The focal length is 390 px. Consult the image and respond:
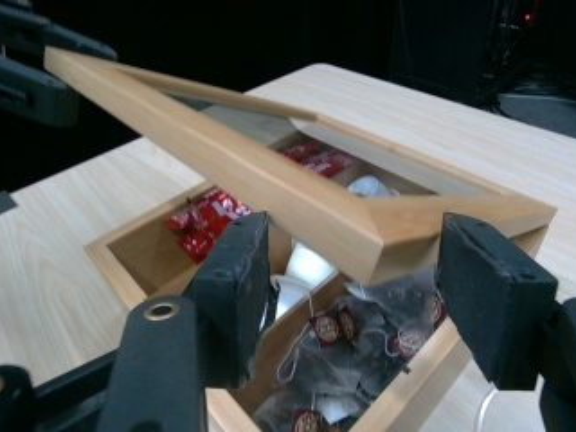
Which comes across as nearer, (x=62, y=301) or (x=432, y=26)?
(x=62, y=301)

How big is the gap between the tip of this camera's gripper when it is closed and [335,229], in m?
0.02

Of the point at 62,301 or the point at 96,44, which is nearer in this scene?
the point at 96,44

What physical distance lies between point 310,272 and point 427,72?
170.1 cm

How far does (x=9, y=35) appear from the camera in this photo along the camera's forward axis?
0.794 ft

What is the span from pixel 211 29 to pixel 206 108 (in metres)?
1.19

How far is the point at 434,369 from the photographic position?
18.7 cm

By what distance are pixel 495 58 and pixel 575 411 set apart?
83.15 inches

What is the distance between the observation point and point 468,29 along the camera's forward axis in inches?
60.02

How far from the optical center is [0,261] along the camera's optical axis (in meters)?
0.40

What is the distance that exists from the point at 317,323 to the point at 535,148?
37.8 cm

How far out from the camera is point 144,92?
192 millimetres

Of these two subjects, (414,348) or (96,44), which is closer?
(414,348)

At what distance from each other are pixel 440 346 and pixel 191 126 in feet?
0.52

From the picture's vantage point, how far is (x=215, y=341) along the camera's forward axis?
73 mm

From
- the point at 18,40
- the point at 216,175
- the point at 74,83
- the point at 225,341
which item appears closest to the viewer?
the point at 225,341

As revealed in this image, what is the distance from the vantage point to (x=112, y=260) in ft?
0.90

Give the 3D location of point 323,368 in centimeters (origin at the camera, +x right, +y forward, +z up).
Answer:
(1.9, 21.2, -8.3)

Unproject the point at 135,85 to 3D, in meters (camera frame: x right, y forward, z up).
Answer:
(-0.076, 0.203, 0.066)

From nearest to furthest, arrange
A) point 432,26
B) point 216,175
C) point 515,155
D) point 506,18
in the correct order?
point 216,175 → point 515,155 → point 432,26 → point 506,18

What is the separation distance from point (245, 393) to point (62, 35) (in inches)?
9.24

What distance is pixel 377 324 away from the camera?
22.6 centimetres

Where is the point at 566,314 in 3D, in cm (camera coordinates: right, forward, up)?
(4.5, 6.0, -1.6)

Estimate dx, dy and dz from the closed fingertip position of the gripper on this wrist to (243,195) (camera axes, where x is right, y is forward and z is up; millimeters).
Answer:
(-31, 12, 13)

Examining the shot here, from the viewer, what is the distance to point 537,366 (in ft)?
0.22

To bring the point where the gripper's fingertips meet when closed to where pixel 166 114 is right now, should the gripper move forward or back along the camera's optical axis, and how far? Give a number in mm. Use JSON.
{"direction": "forward", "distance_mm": 54}

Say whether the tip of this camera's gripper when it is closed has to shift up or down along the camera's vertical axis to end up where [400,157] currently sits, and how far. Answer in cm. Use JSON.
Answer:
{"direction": "up", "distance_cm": 5.5}
